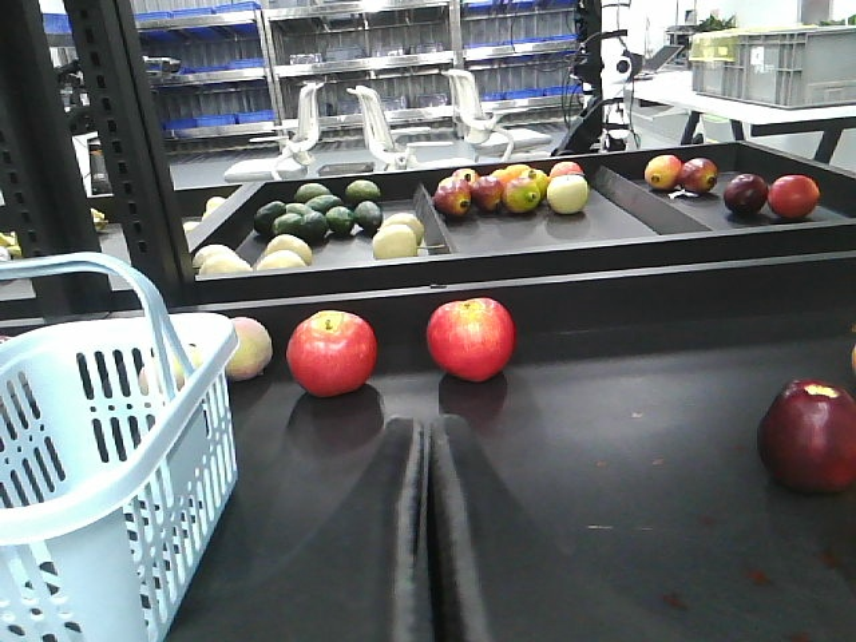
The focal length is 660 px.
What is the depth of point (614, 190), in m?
1.42
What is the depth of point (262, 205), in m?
1.50
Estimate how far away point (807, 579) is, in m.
0.44
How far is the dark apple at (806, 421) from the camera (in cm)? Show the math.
Real span ~ 8.4 cm
Edge pixels: (806, 380), (806, 491)
Apparent span = 491 - 380 = 111 px
Depth = focal length * real span / apparent span = 660 * 8.4 / 111 = 49.9 cm
